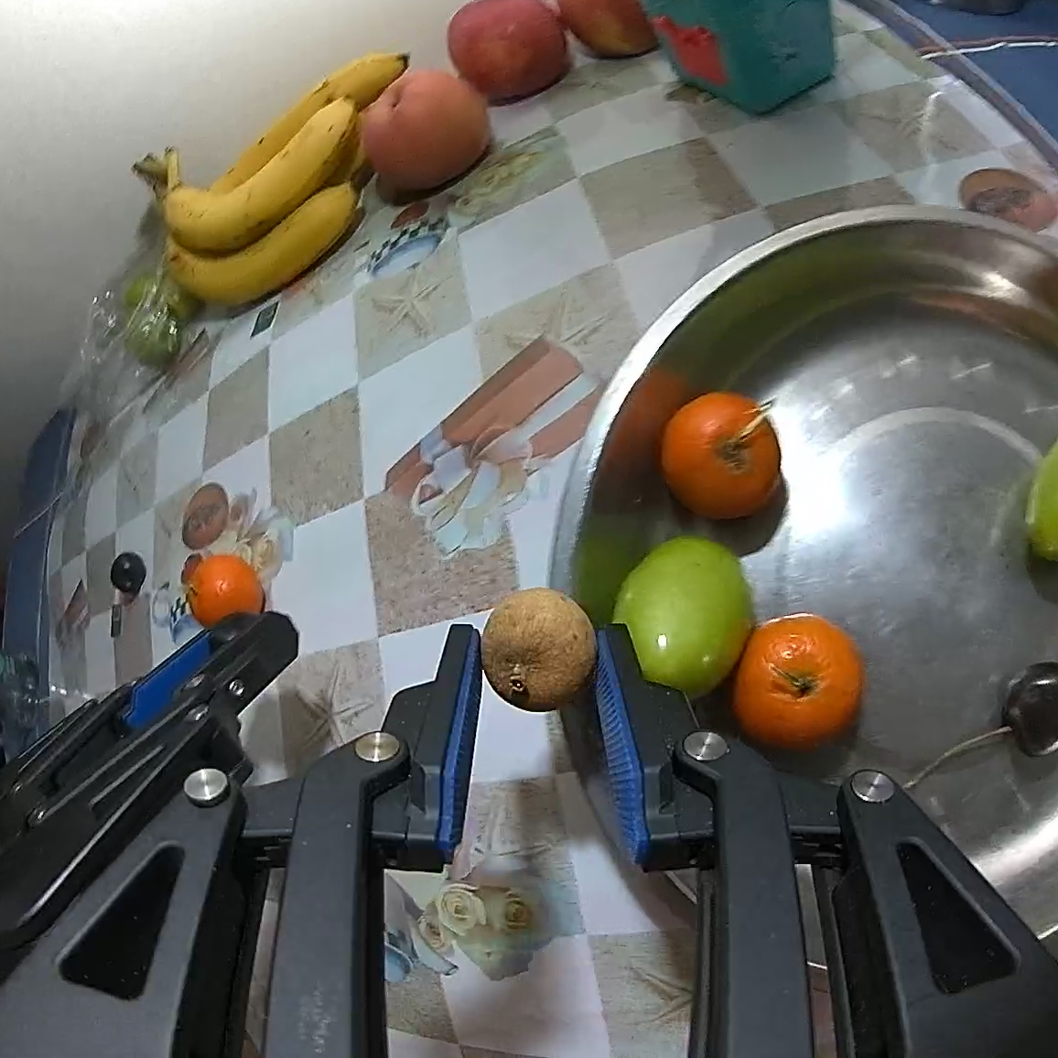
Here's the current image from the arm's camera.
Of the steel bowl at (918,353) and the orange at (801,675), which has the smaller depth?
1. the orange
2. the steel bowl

1

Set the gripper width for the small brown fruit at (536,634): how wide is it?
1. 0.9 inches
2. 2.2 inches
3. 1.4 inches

1

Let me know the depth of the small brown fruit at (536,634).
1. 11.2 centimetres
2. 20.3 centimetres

1

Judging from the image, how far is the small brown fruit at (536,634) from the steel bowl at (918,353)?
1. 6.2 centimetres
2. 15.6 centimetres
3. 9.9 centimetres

2

